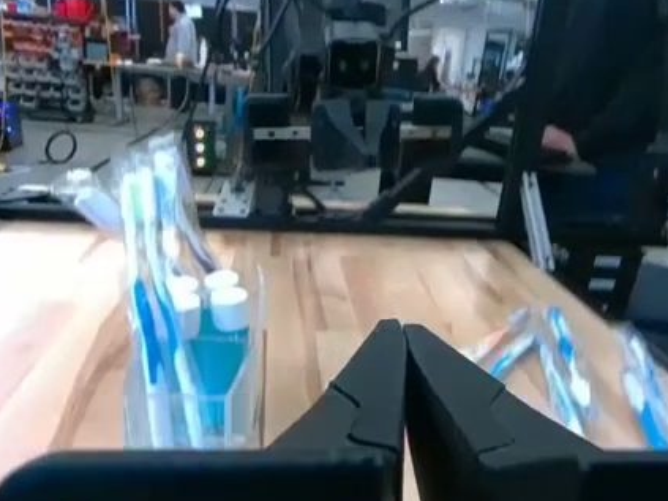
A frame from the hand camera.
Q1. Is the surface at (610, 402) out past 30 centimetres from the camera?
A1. yes

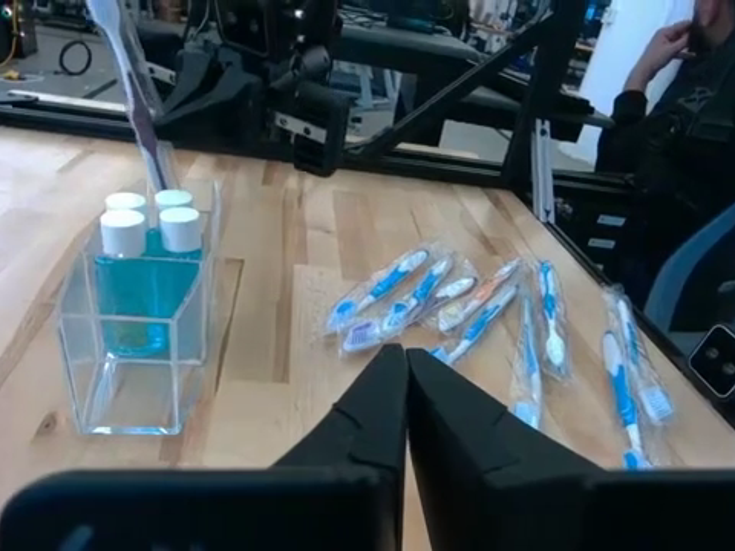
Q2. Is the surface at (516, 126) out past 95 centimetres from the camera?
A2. no

